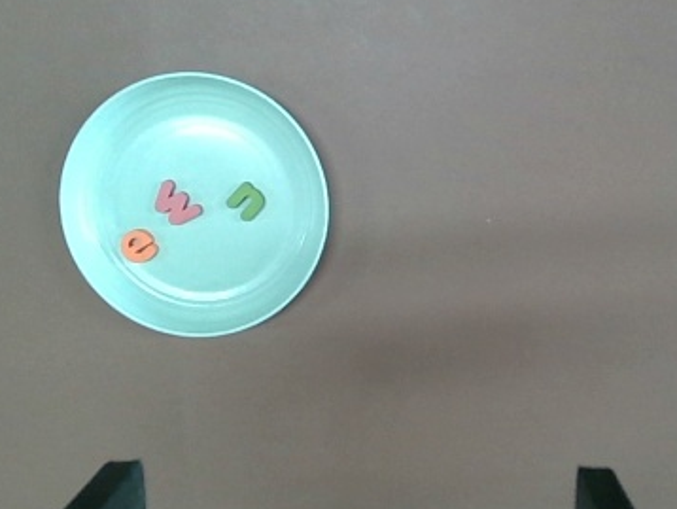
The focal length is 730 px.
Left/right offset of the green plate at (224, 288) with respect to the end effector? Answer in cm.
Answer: 13.5 cm to the left
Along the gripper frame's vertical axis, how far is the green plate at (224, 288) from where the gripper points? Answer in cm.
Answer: 4.5 cm down
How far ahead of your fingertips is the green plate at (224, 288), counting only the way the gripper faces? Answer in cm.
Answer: 40.7 cm
